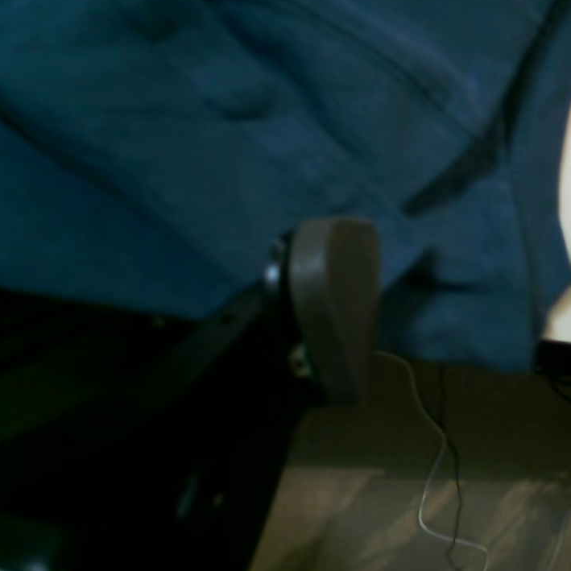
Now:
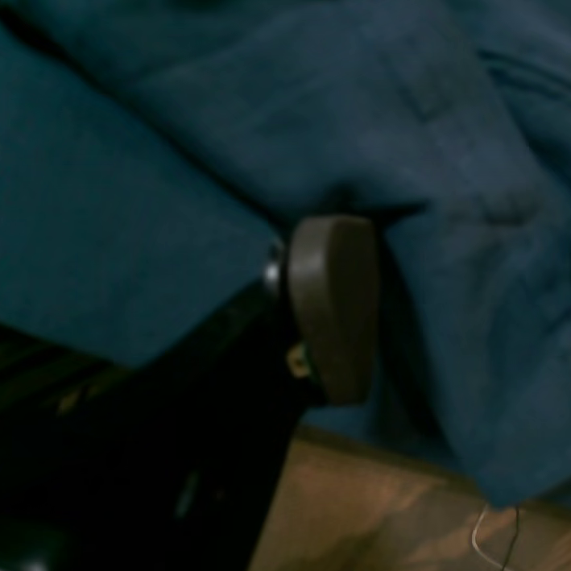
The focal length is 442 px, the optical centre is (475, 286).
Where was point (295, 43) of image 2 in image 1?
out of view
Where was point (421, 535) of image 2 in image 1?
[368, 529]
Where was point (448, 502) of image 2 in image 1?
[389, 489]
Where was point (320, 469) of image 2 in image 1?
hidden
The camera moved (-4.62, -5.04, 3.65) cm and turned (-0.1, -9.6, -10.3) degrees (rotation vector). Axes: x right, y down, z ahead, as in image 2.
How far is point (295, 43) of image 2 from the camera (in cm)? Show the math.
Same point in image 1: out of view, so can't triangulate
Depth: about 8.9 cm
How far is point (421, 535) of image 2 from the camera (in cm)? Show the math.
Same point in image 1: (368, 529)
Lens distortion: small
Corrected for the turn = (368, 529) rotated by (0.1, 9.6, 10.3) degrees = (404, 504)
Disparity in y = 504 - 535 = -31 px
Pixels from centre = 504 - 286 = 218 px
Depth = (focal length * move down - pixels from centre * move ahead) / disparity = (442 * (-5.04) - 218 * 3.65) / (-31) = (-2227.68 - 795.7) / (-31) = -3023.38 / (-31) = 97.5 cm
